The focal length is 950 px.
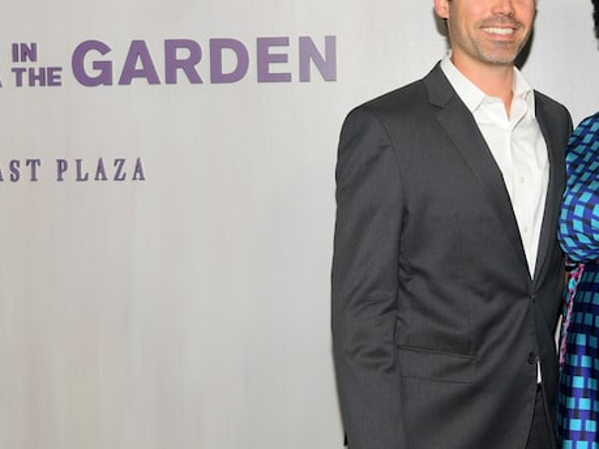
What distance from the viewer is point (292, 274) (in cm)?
262

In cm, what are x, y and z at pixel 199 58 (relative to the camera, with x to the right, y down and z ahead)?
(-27, -45, 260)

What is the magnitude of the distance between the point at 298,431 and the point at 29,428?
77 centimetres

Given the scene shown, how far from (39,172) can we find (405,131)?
1.30 meters

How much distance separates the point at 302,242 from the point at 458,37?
90 centimetres

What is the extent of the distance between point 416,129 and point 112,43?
1.16 metres

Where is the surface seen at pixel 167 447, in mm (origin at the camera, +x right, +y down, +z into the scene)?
(-367, 623, 2690)

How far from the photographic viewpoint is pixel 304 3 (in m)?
2.55

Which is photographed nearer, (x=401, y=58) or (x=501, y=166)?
(x=501, y=166)

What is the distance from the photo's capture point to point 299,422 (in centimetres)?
264

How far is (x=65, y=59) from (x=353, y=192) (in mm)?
1227

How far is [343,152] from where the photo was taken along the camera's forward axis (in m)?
1.81

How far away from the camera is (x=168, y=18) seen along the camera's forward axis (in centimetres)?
261

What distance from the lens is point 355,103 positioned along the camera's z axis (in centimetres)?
257

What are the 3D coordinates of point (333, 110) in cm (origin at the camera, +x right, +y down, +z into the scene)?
(9, -31, 257)

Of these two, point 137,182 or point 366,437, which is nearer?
point 366,437

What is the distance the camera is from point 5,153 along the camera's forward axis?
271 centimetres

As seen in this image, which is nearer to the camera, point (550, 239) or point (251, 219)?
point (550, 239)

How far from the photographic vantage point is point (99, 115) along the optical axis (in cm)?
266

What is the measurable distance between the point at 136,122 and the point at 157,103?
76 millimetres

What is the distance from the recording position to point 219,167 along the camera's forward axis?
261 cm
